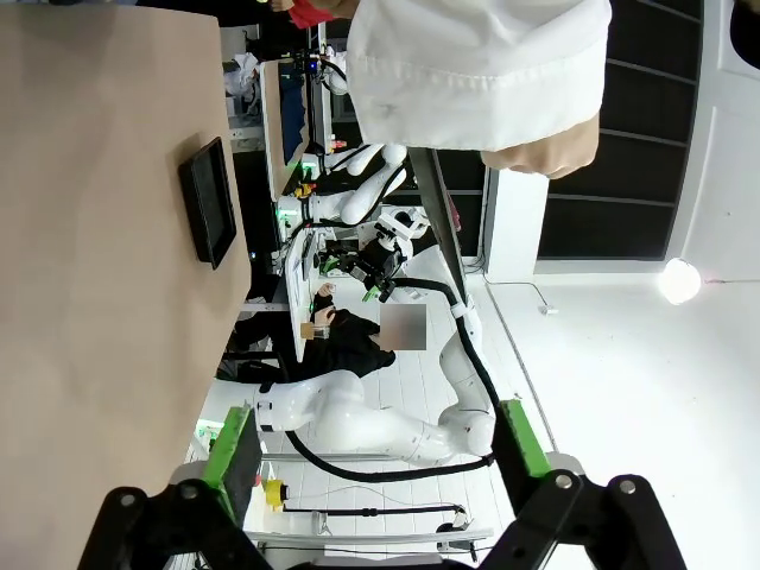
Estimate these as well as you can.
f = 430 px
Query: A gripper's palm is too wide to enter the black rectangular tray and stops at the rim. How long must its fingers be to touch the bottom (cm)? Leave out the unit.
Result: 1.8
